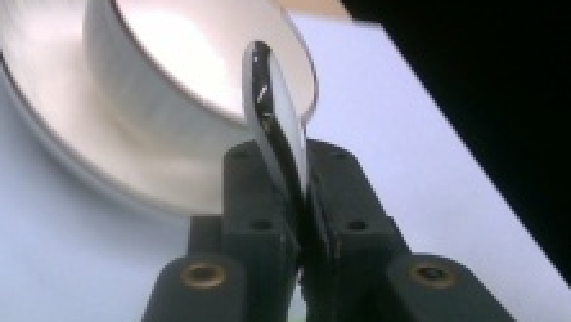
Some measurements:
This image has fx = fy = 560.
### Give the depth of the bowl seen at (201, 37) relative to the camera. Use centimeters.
29.4 centimeters

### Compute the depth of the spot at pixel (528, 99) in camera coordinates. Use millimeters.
996 millimeters

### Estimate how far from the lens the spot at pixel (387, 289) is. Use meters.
0.073 meters

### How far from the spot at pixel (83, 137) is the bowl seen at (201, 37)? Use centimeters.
8.3 centimeters

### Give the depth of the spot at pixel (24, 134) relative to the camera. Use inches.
9.4 inches

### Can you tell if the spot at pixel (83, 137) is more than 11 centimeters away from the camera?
yes

